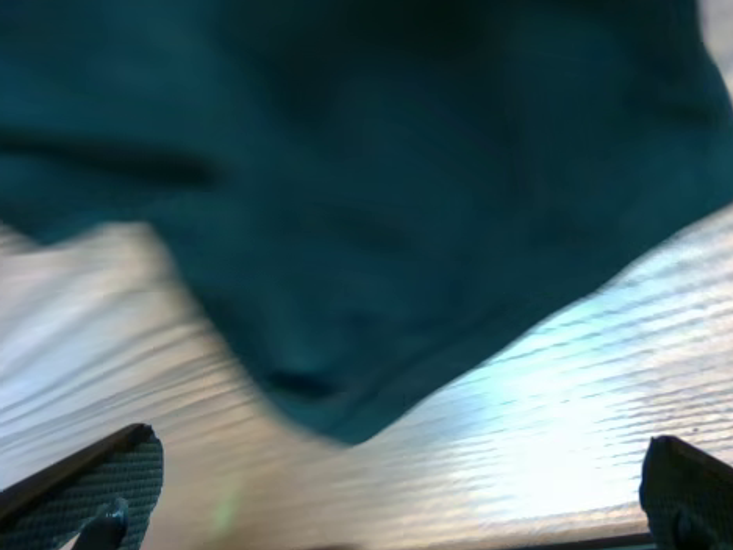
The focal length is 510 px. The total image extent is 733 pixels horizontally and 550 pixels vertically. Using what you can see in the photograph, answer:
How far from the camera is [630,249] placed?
0.140 metres

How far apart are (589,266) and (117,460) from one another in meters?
0.126

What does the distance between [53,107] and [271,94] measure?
0.193 feet

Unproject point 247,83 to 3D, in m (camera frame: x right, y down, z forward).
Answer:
(-0.029, -0.048, 0.128)

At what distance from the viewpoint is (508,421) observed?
186 millimetres

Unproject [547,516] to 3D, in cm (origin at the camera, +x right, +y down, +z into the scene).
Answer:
(8.1, 10.7, 21.9)

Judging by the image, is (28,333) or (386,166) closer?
(386,166)

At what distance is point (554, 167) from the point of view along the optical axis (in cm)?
12.9

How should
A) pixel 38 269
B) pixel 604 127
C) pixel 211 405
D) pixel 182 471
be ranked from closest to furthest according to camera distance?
pixel 604 127, pixel 38 269, pixel 211 405, pixel 182 471

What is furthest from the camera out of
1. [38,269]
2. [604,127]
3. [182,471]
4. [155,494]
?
[182,471]

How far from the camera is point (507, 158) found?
130 mm

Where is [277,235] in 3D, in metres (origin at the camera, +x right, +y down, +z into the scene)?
(-0.026, -0.012, 0.152)

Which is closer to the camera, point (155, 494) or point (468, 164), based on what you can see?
point (155, 494)

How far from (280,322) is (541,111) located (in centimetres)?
10.4

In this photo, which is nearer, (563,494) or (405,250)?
(405,250)

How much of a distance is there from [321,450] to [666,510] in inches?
5.81

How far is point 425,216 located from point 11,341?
159 millimetres

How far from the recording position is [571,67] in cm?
11.5

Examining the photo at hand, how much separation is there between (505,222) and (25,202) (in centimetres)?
14.1

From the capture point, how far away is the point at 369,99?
126mm

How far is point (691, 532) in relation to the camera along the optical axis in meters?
0.077

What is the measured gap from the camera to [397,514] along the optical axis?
0.231 m

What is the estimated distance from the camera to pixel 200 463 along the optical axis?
0.223 metres
